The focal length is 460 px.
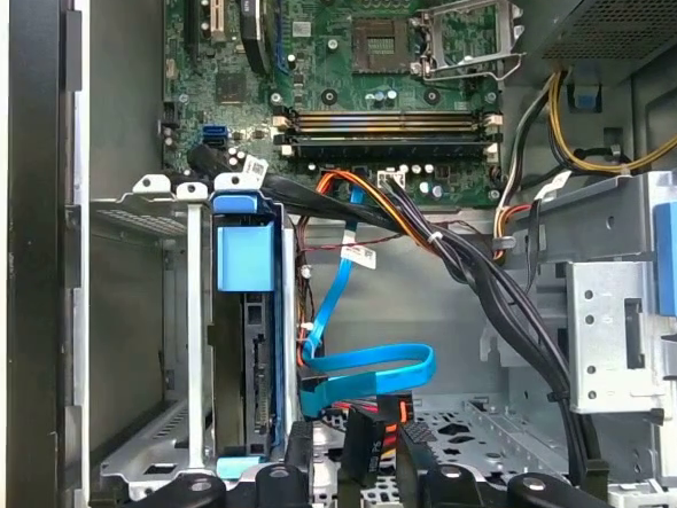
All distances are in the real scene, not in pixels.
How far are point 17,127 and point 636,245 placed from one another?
0.827 feet

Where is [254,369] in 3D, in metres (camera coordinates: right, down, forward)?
(-0.035, 0.048, 0.185)

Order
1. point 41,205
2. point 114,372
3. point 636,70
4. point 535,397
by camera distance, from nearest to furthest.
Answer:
point 41,205 → point 114,372 → point 535,397 → point 636,70

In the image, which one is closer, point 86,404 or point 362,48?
point 86,404

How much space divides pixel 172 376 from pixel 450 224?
23.1 cm

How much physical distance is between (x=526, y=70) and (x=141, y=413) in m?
0.34

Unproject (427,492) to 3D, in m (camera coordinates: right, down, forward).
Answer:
(0.022, 0.058, 0.109)

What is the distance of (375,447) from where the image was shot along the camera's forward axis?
15.5cm

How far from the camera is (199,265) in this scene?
185 mm

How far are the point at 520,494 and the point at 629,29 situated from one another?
0.951 ft

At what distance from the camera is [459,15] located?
0.34m

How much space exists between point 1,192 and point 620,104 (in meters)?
0.47

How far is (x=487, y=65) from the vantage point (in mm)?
328

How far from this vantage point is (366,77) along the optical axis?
33.5 cm

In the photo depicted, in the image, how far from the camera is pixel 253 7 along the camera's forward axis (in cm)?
26.4

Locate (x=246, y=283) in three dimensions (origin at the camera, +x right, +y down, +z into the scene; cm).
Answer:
(-3.7, 1.2, 18.2)

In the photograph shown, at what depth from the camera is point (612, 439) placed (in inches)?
8.13

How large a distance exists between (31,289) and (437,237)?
0.667 feet

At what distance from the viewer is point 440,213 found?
337 mm

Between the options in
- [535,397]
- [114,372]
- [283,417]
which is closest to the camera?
[283,417]

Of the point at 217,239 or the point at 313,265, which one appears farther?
the point at 313,265

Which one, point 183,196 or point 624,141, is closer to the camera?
point 183,196

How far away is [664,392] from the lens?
0.18 meters
